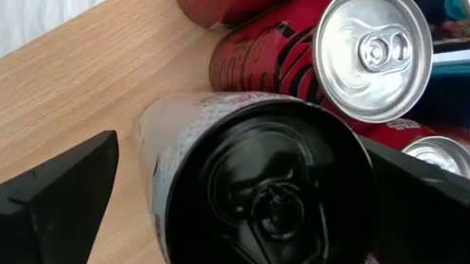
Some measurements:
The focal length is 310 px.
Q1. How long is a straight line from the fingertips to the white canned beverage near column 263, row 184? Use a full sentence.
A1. Distance from the claw tips to the white canned beverage near column 263, row 184 is estimated at 3 cm.

